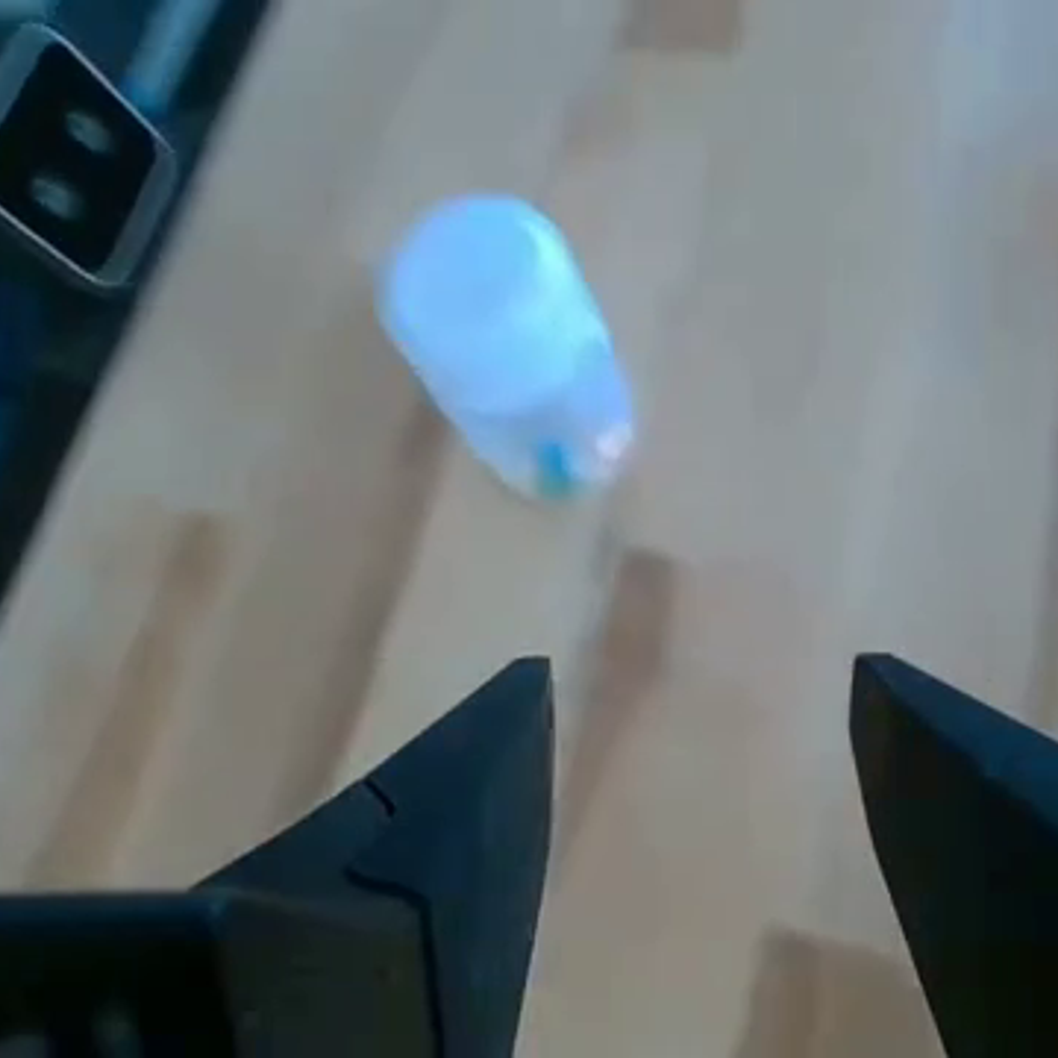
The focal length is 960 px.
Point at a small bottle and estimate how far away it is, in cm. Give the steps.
Location: (486, 312)
Edges: (431, 390), (599, 306)
Size in pixels = sqrt((599 - 431)^2 + (390 - 306)^2) = 188 px
True size ≈ 3.2 cm
Depth = focal length * true size / size in pixels = 960 * 3.2 / 188 = 16.3 cm
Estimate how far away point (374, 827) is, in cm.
6.6
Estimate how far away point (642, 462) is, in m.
0.203
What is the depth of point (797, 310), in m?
0.208
